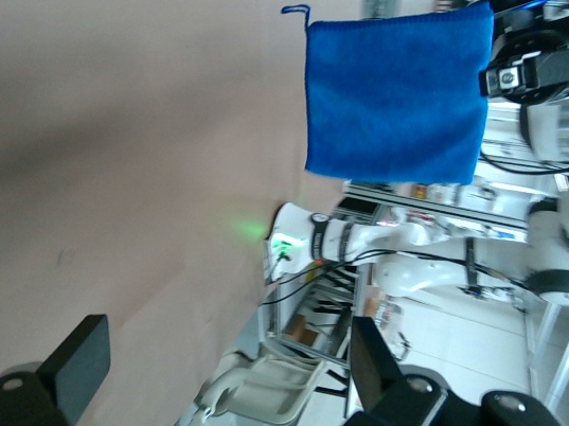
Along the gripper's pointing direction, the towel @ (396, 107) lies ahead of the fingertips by 5.8 in.
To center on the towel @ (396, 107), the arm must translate right.
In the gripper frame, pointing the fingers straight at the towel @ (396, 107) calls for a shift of 4.5 in to the right and 4.2 in up.
